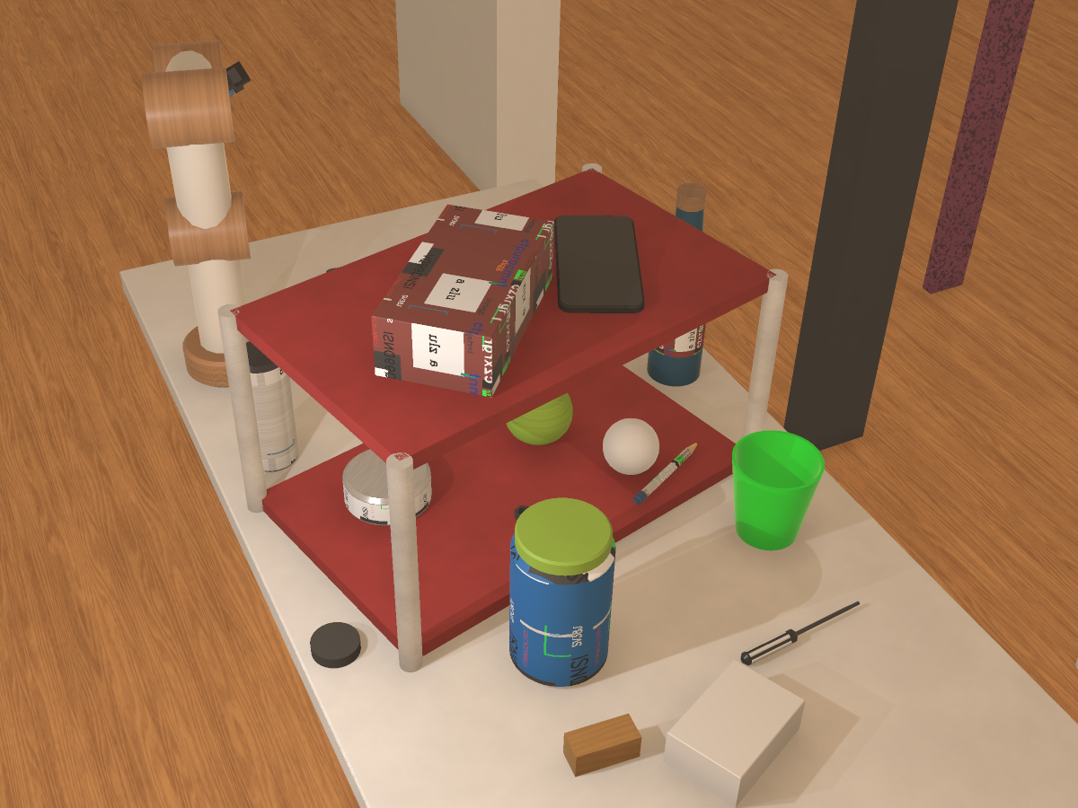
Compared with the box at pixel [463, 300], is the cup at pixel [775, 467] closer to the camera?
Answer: No.
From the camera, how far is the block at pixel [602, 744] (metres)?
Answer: Approximately 1.09 m.
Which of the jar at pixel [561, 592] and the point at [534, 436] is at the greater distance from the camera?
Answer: The point at [534, 436].
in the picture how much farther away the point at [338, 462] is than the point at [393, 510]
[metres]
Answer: Approximately 0.31 m.
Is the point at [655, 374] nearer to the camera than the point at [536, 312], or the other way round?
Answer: The point at [536, 312].
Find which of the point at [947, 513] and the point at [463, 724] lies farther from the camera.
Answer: The point at [947, 513].
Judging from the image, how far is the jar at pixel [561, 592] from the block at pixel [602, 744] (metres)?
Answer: Approximately 0.13 m.
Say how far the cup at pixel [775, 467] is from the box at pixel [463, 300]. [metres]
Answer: Approximately 0.39 m.
